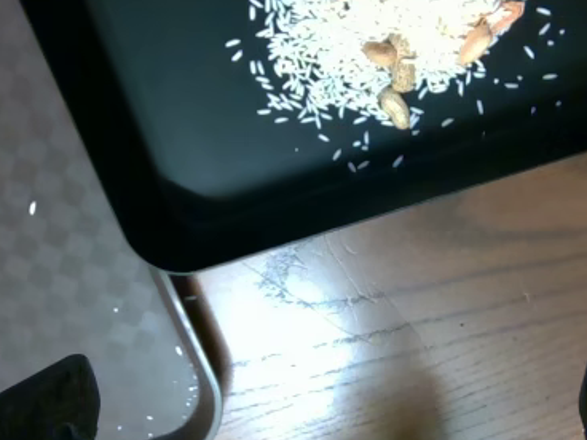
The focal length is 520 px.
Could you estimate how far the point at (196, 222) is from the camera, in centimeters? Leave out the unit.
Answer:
26.5
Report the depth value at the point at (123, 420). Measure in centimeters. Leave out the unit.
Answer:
30.3
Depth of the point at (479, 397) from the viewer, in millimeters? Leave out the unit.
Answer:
291
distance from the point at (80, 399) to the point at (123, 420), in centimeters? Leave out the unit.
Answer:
23.2
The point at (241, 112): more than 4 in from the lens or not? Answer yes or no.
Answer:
yes
